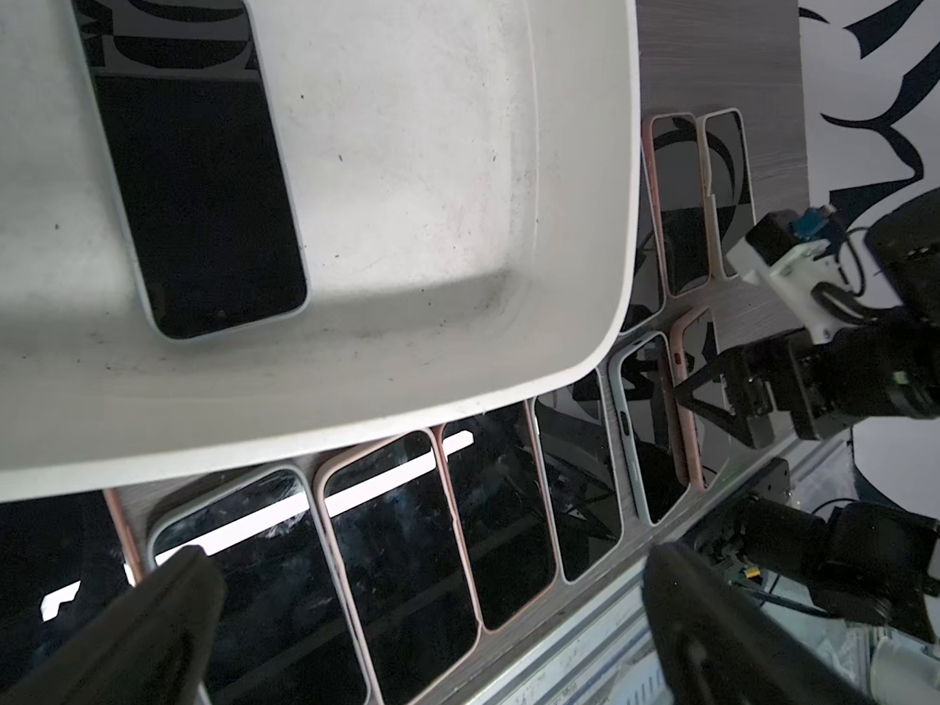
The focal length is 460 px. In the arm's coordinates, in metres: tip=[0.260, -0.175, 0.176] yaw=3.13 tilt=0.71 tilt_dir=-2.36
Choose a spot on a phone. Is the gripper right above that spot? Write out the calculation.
Phone: at (171, 47)
Going straight down, the gripper lands at: (254, 428)
Offset right in the image ≈ -0.038 m
Offset up in the image ≈ 0.166 m
Image right, in the arm's axes = (cos(yaw), sin(yaw)) = (cos(3.13), sin(3.13)) = (-1.000, 0.012)
Image up, in the arm's axes = (-sin(yaw), cos(yaw)) = (-0.012, -1.000)
Move = offset right × image right + offset up × image up = -0.038 × (-1.000, 0.012) + 0.166 × (-0.012, -1.000) = (0.036, -0.166) m
Goal = tip + move = (0.260, -0.175) + (0.036, -0.166) = (0.296, -0.341) m
Length of the move = √(0.036² + (-0.166)²) = 0.170 m
Lined up (within 0.02 m)? 0.170 ≥ 0.02, so no
